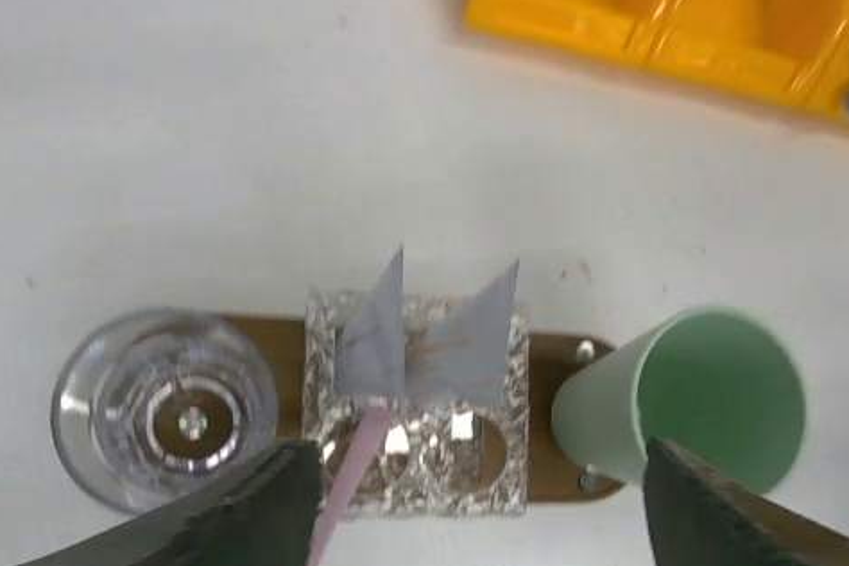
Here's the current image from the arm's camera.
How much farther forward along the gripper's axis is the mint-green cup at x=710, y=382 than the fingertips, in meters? Approx. 0.143 m
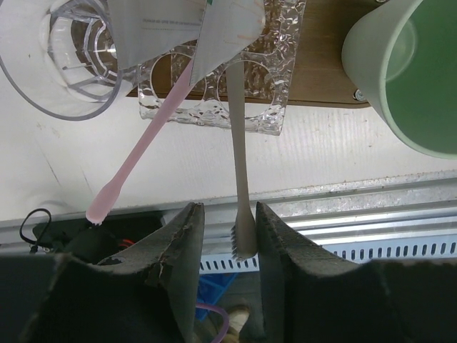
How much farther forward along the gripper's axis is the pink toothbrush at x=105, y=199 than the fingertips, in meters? Approx. 0.006 m
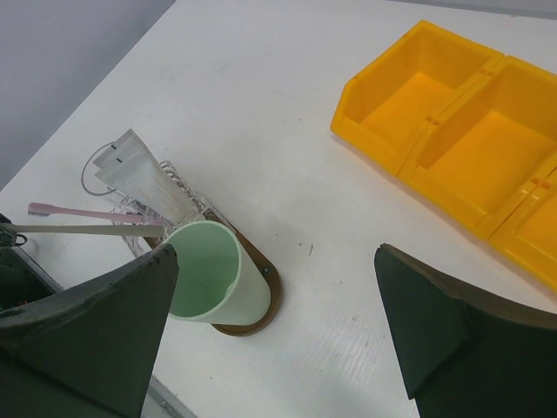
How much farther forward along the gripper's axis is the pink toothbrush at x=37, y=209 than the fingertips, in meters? Approx. 0.141 m
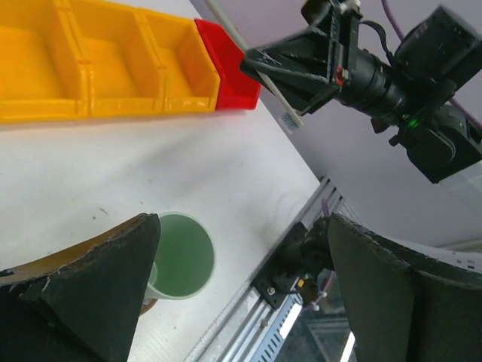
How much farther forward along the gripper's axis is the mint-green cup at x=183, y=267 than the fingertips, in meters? Approx. 0.067 m
